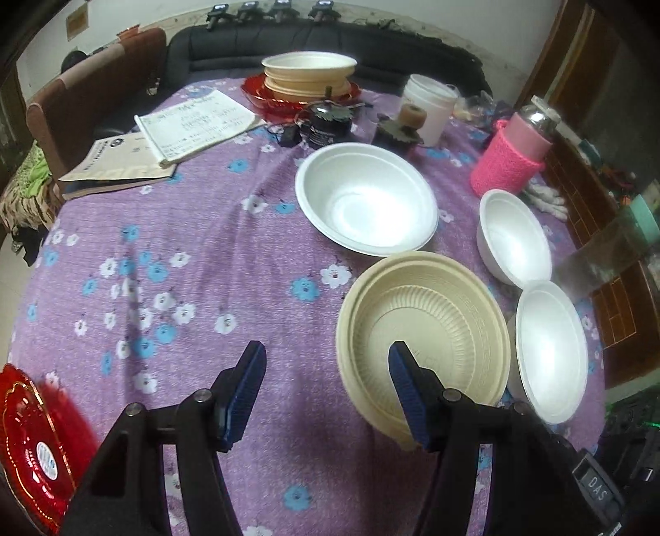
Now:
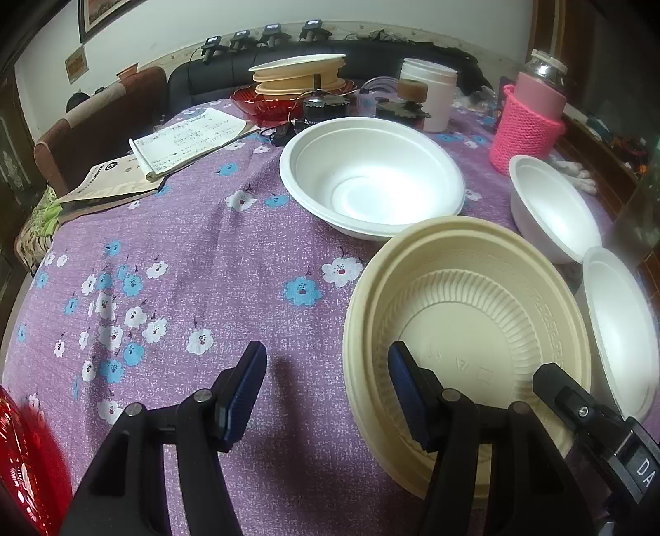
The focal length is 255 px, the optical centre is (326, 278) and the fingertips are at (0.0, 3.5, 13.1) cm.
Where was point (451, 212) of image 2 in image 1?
[423, 242]
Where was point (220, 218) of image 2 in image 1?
[237, 219]
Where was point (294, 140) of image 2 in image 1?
[307, 161]
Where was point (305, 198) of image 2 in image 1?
[312, 215]
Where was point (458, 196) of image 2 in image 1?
[433, 225]
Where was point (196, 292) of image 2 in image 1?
[220, 284]
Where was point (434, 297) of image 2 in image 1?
[402, 303]
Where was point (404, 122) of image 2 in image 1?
[400, 149]
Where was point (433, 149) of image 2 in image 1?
[420, 181]
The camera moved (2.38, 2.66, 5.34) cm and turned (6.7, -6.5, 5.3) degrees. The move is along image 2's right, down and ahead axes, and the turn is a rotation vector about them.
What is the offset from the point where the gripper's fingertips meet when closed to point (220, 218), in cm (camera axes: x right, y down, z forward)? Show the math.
Same point in image 1: (237, 219)
Lens distortion: small
Corrected for the turn = (237, 219) rotated by (-6.7, 6.5, -5.3) degrees = (266, 258)
Disparity in x = 266 - 220 = 46 px
Pixels from centre = 266 - 326 = -60 px
Depth = (focal length × move right - pixels from centre × move ahead) / disparity = (255 × 2.38 - (-60) × 5.34) / 46 = (606.9 - (-320.4)) / 46 = 927.3 / 46 = 20.2 cm
Right of the camera ≈ -9.1 cm
Down from the camera ≈ -5.2 cm
Offset = (right, down, depth) - fingertips = (-9.1, -5.2, 20.2) - (0.0, 3.5, 13.1) = (-9.1, -8.7, 7.1) cm
Would closing now pinch that exact spot? no
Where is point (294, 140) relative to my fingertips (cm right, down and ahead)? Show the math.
Same point in image 1: (307, 161)
Lens distortion: too large to triangulate
Estimated depth ≈ 17.3 cm
Right of the camera ≈ -2.5 cm
Down from the camera ≈ -10.5 cm
Offset = (right, down, depth) - fingertips = (-2.5, -10.5, 17.3) - (0.0, 3.5, 13.1) = (-2.5, -14.0, 4.2) cm
Would closing now pinch that exact spot? no
